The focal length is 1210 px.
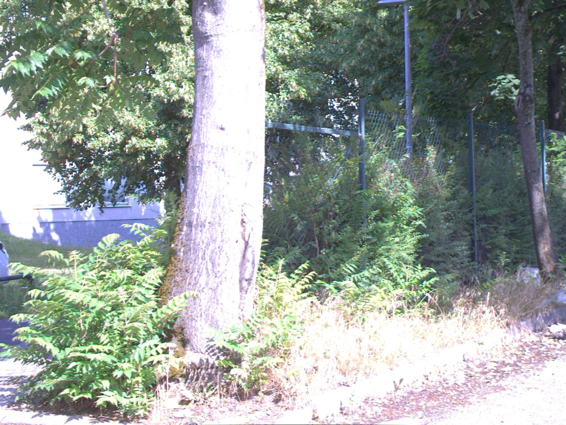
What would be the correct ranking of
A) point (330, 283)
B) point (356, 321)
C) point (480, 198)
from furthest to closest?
point (480, 198) > point (330, 283) > point (356, 321)

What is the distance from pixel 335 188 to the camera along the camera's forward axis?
10834 mm

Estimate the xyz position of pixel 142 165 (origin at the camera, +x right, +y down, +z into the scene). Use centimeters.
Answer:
(-272, -90, 2346)

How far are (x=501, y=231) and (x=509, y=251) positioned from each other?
31 centimetres

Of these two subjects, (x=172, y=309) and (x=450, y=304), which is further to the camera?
(x=450, y=304)

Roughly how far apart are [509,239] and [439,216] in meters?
2.71

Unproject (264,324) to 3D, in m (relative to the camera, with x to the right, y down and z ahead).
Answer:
(-0.12, 0.71, 7.76)

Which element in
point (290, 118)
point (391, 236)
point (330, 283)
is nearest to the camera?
point (330, 283)

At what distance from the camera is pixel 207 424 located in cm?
735

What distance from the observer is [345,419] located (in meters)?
7.71

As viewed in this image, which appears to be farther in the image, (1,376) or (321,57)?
(321,57)

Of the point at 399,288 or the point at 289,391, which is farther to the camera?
the point at 399,288

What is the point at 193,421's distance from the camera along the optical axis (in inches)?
295

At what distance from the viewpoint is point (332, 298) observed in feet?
31.0

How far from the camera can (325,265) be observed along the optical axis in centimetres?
1073

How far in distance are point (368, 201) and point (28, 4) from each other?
349 cm

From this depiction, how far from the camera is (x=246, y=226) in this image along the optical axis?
26.5ft

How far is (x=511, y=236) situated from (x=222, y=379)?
7454mm

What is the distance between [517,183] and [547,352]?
486 cm

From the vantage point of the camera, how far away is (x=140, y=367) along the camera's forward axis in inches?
298

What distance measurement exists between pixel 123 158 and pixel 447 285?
51.8ft

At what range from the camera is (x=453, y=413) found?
26.2 ft

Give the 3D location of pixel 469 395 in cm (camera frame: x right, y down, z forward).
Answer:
(132, 128, 856)
